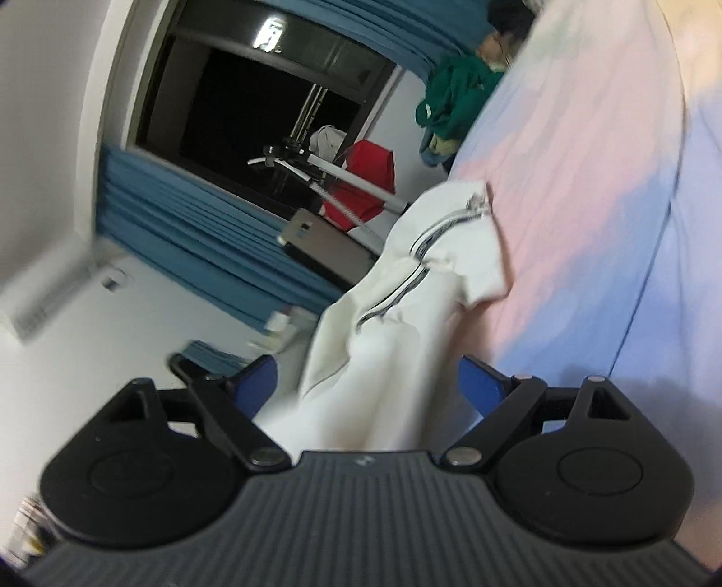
(1) Distance of the surface at (94, 244) from the lens (metres)?
Solution: 2.15 m
(2) What's the length of the vector from the surface at (432, 136) to the surface at (386, 9) (metres)?
Solution: 0.74 m
(3) Estimate how far from the lens the bed @ (610, 180) is. Use metres. (Use 'none' if it's out of view.)
Solution: 0.23 m
